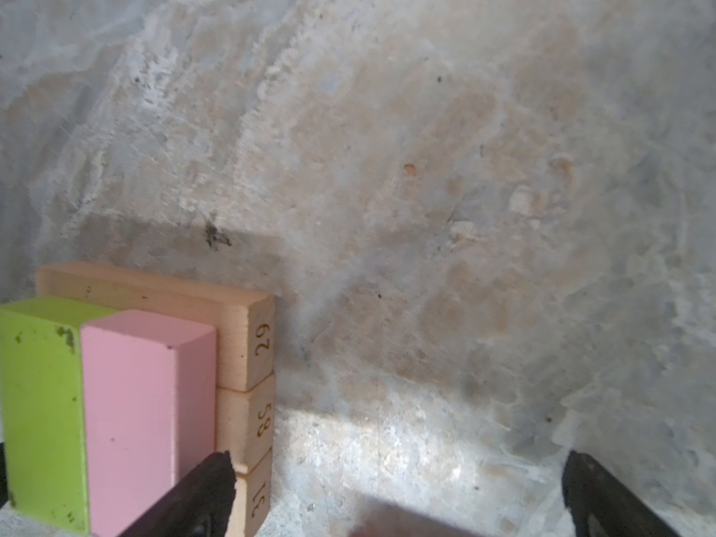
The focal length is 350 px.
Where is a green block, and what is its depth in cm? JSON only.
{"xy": [37, 337], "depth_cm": 9.3}
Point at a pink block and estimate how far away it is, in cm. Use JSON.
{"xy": [148, 355], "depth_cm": 8.6}
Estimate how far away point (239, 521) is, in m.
0.107
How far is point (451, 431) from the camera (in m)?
0.105
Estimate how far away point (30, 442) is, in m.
0.100
